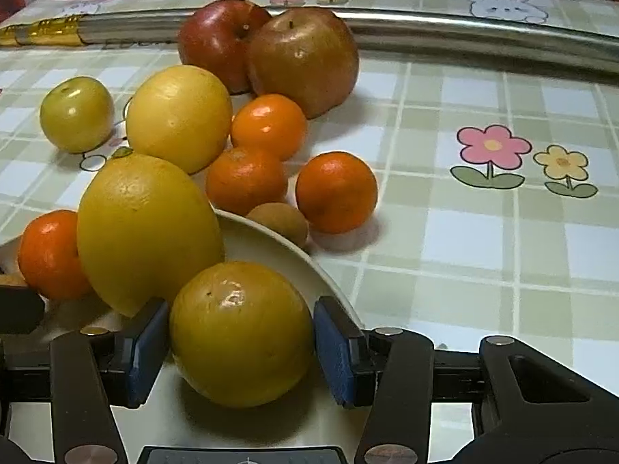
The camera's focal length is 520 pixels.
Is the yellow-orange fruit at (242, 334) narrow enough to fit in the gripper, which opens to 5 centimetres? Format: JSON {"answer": true}
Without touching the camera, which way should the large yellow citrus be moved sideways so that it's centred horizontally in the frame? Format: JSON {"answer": "right"}
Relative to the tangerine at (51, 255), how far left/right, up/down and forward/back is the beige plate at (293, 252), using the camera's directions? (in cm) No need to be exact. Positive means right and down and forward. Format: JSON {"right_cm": 9, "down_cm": 0, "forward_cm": -1}
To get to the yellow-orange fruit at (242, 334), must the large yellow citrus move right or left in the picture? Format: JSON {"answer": "right"}
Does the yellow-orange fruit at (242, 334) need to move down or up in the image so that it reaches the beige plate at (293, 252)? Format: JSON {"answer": "up"}
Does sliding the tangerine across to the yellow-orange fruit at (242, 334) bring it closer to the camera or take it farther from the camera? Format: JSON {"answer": "closer"}
